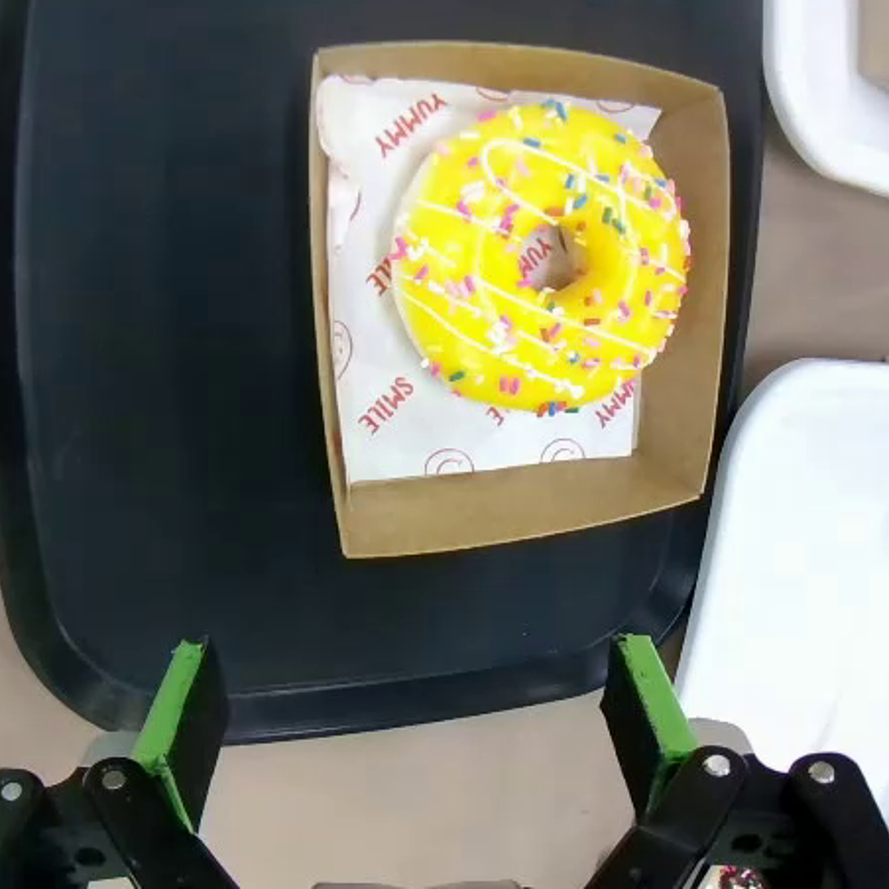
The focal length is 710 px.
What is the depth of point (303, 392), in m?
0.22
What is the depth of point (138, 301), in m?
0.20
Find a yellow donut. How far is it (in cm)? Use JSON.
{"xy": [506, 343], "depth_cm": 19.9}
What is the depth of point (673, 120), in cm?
21.7
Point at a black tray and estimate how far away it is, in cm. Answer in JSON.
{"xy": [138, 120], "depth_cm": 18.4}
